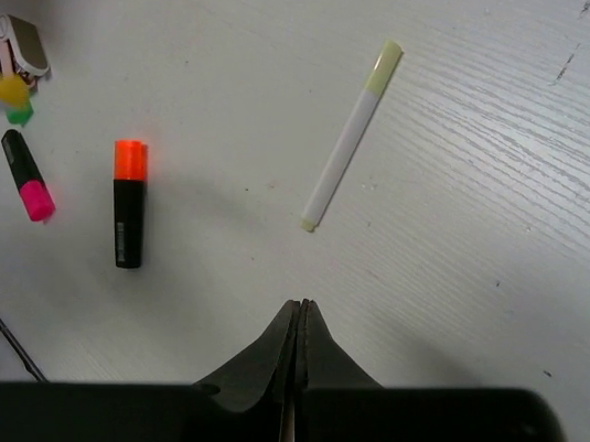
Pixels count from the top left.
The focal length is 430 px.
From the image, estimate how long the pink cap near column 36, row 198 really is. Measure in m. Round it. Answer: 0.04
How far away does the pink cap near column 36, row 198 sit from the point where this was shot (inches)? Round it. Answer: 16
